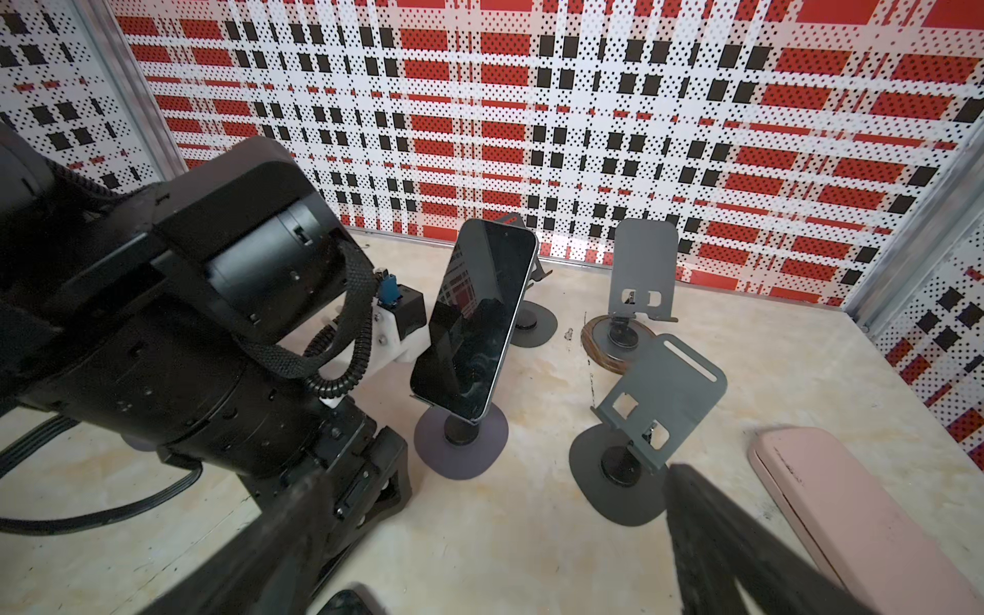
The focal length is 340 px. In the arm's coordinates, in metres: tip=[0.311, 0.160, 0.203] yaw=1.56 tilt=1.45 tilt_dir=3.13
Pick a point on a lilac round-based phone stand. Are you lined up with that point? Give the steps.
Lilac round-based phone stand: at (459, 449)
Going straight down, the gripper lands: below the picture
Error right in the picture: about -0.027 m
Error up in the picture: about 0.138 m
Picture right, in the arm's axes = (cos(yaw), sin(yaw)) = (cos(1.56), sin(1.56)) = (0.011, 1.000)
Picture up, in the arm's axes = (-sin(yaw), cos(yaw)) = (-1.000, 0.011)
Move = error right * picture right + error up * picture up = -0.027 * (0.011, 1.000) + 0.138 * (-1.000, 0.011) = (-0.138, -0.025) m
Target = tip + move = (0.311, 0.160) + (-0.138, -0.025) = (0.173, 0.135) m
Length of the move = sqrt((-0.138)^2 + (-0.025)^2) = 0.140 m
Lined up (within 0.02 m)? 0.140 >= 0.02, so no
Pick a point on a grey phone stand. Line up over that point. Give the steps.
Grey phone stand: at (643, 267)
Going straight down, the gripper lands: below the picture
Error right in the picture: about 0.162 m
Error up in the picture: about 0.270 m
Picture right, in the arm's axes = (cos(yaw), sin(yaw)) = (cos(1.56), sin(1.56)) = (0.011, 1.000)
Picture up, in the arm's axes = (-sin(yaw), cos(yaw)) = (-1.000, 0.011)
Move = error right * picture right + error up * picture up = 0.162 * (0.011, 1.000) + 0.270 * (-1.000, 0.011) = (-0.268, 0.165) m
Target = tip + move = (0.311, 0.160) + (-0.268, 0.165) = (0.043, 0.325) m
Length of the move = sqrt((-0.268)^2 + 0.165^2) = 0.315 m
Lined up before the move (within 0.02 m)? 0.315 >= 0.02, so no
